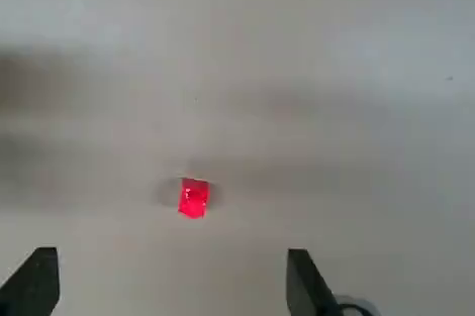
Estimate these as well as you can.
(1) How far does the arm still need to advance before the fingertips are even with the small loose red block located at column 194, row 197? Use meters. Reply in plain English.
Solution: Approximately 0.263 m.
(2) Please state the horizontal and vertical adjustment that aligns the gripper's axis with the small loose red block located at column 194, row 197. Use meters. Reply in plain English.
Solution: It's 0.002 m to the right and 0.058 m down.
